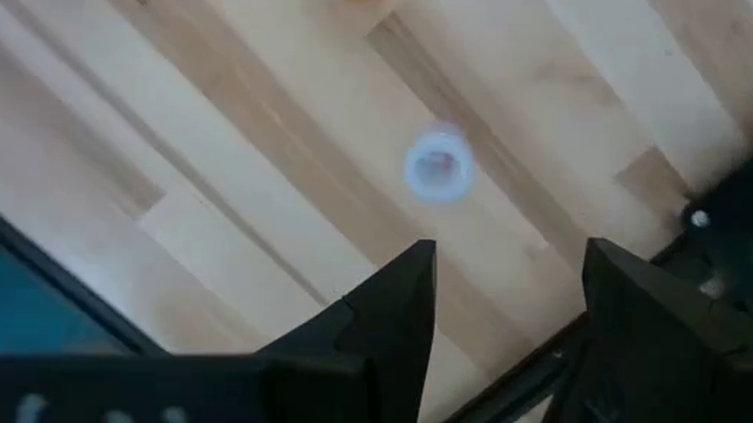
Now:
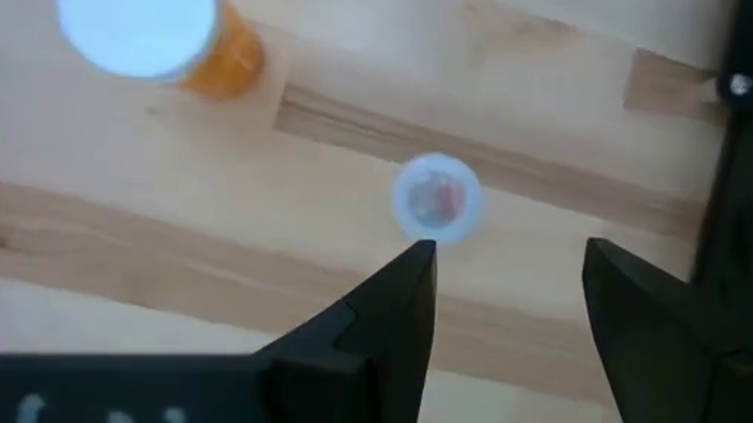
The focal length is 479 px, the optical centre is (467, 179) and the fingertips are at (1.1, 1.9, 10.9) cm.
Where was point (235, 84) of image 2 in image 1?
out of view
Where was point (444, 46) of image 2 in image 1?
[518, 52]
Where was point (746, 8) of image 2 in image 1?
[745, 168]
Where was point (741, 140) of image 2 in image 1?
[675, 254]
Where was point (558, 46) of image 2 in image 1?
[601, 107]
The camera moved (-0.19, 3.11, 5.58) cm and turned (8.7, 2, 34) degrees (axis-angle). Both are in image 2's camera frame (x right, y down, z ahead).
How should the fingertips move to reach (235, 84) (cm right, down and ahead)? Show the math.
Same point in image 1: out of view, so can't triangulate
Estimated depth ≈ 20.0 cm
Right of the camera = (x - centre x) · depth / focal length = (235 - 467) · 20.0 / 479 = -9.7 cm
Down from the camera = (y - centre y) · depth / focal length = (84 - 179) · 20.0 / 479 = -4.0 cm
From the fingertips = (right, down, depth) - fingertips = (-9.7, -4.0, 20.0) - (1.1, 1.9, 10.9) = (-10.8, -5.9, 9.1) cm
Between the fingers? no
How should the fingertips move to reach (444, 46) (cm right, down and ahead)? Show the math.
Same point in image 1: (518, 52)
Lens distortion: small
Corrected for the turn = (518, 52) rotated by (-8.7, -2, -34) degrees = (444, 122)
Shift in y = 122 - 46 = 76 px
Pixels from centre = 122 - 179 = -57 px
Depth = (focal length · move down - pixels from centre · move ahead) / shift = (479 · 3.11 - (-57) · 5.58) / 76 = (1489.69 - (-318.06)) / 76 = 1807.75 / 76 = 23.8 cm
Right of the camera = (x - centre x) · depth / focal length = (444 - 467) · 23.8 / 479 = -1.1 cm
Down from the camera = (y - centre y) · depth / focal length = (46 - 179) · 23.8 / 479 = -6.6 cm
From the fingertips = (right, down, depth) - fingertips = (-1.1, -6.6, 23.8) - (1.1, 1.9, 10.9) = (-2.2, -8.5, 12.9) cm
Between the fingers? no
